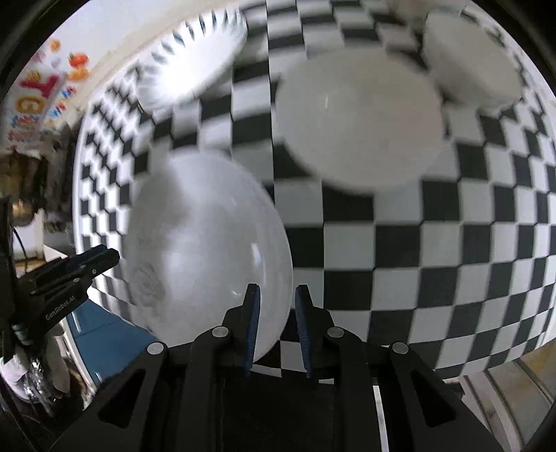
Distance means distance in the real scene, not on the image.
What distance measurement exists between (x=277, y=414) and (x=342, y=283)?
0.681 ft

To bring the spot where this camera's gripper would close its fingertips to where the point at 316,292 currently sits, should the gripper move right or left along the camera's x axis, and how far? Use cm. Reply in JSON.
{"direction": "right", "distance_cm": 3.4}

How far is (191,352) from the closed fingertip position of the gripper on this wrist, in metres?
0.073

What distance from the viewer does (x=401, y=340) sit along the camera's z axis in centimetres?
15.9

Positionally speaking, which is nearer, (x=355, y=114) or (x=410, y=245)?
(x=355, y=114)

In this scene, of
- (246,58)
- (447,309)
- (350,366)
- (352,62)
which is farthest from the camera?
(246,58)

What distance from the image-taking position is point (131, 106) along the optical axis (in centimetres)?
24.9

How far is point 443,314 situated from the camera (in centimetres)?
14.4

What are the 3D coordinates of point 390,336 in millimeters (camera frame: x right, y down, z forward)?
(106, 94, 163)

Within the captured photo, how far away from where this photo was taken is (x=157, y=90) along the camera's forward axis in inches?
8.65

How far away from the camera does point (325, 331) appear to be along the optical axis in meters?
0.078

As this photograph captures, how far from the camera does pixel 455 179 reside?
5.25 inches

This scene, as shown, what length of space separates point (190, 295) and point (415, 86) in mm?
274

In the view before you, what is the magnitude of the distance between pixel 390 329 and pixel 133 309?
0.353 meters

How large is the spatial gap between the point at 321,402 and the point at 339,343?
0.654 ft

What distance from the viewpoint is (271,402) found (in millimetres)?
211

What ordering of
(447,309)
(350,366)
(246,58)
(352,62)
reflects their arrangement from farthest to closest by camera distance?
(246,58)
(447,309)
(352,62)
(350,366)

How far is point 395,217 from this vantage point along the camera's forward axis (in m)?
0.156

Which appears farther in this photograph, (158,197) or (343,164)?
(158,197)

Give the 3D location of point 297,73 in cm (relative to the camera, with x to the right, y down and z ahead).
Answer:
(1.5, -11.1, 11.5)

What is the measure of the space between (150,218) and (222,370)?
7.75 inches

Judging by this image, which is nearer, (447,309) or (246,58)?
(447,309)

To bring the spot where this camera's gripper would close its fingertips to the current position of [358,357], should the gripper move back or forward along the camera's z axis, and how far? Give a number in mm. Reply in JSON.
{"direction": "back", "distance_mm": 70}

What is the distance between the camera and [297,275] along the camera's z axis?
18.7 centimetres

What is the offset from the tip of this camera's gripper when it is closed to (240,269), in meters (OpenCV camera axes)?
(-0.033, -0.006, 0.063)

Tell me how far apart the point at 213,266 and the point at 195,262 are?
0.89 inches

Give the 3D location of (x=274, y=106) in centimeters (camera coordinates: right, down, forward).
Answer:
(-0.2, -12.3, 17.9)
